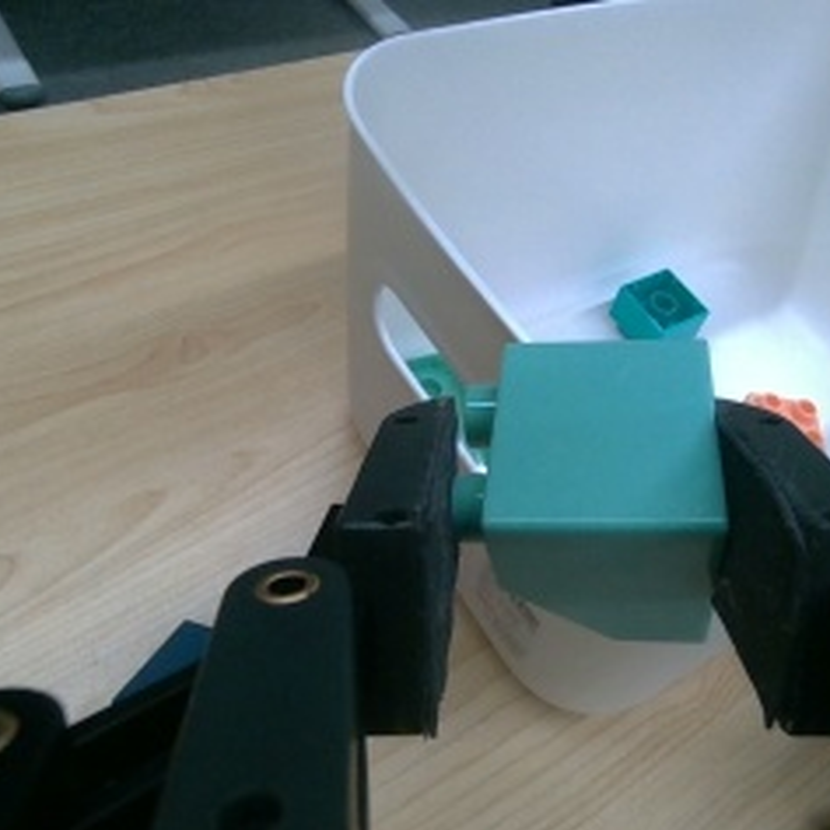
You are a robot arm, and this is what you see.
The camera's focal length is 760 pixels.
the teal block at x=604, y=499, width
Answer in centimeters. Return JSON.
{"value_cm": 2.9}

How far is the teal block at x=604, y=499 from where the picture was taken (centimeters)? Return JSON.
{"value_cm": 9.3}

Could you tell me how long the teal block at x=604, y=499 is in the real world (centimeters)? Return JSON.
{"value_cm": 4.2}

